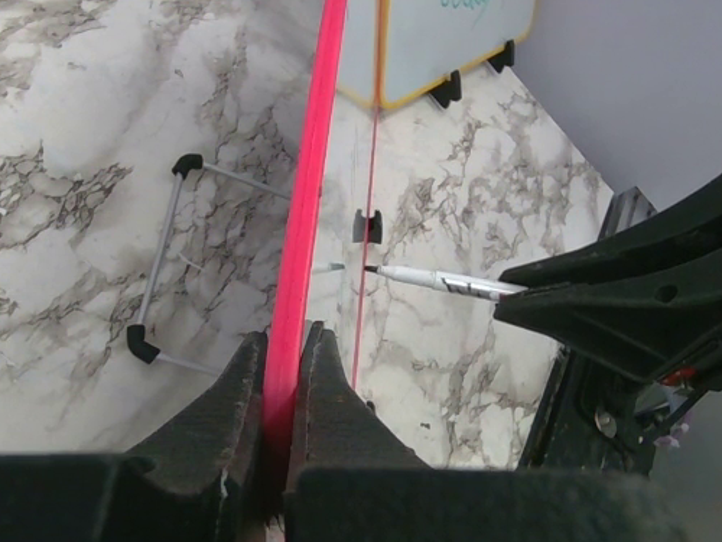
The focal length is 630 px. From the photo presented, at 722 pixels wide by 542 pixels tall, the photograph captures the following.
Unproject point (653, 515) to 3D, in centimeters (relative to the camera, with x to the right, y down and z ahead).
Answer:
(1.7, 1.4, 3.8)

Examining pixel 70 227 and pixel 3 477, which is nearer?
pixel 3 477

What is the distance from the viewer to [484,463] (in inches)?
19.94

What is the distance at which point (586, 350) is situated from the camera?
1.052 feet

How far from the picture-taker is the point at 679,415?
66.7 centimetres

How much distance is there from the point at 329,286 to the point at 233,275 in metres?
0.08

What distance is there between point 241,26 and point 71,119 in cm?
19.8

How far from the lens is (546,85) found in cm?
85.7

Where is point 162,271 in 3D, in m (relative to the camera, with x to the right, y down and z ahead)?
(-0.128, 0.000, 0.392)

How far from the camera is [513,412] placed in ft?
1.81

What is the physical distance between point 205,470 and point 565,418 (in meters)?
0.56

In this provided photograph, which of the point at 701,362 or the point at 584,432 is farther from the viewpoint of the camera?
the point at 584,432

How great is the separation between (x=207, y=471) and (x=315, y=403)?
0.104ft

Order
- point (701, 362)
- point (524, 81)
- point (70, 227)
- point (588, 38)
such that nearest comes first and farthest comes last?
point (701, 362)
point (70, 227)
point (588, 38)
point (524, 81)

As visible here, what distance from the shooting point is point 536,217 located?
0.71m

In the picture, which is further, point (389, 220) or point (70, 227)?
point (389, 220)

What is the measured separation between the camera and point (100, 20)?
439mm

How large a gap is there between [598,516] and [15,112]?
1.380ft

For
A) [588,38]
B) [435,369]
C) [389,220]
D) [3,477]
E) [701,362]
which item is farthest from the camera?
[588,38]

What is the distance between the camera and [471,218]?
2.073 feet

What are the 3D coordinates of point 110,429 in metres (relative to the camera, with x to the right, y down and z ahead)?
(-0.139, 0.088, 0.335)

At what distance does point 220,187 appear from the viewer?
44.7 centimetres

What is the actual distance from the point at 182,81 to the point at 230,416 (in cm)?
42.3
